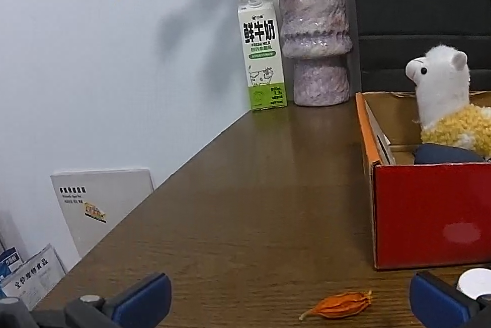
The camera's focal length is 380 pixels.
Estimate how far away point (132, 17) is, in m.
0.817
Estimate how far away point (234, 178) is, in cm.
41.7
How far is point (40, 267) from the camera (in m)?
1.161
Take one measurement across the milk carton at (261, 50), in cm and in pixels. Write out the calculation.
True size ≈ 6.9 cm
Edge pixels: (244, 53), (279, 48)
Size in pixels = √((279 - 244)² + (53 - 48)²) = 35 px
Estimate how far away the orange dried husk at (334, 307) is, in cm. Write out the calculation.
True size ≈ 3.9 cm
Edge pixels: (302, 314), (371, 299)
Size in pixels = √((371 - 302)² + (314 - 299)²) = 71 px
Depth = focal length × true size / size in pixels = 380 × 3.9 / 71 = 20.9 cm
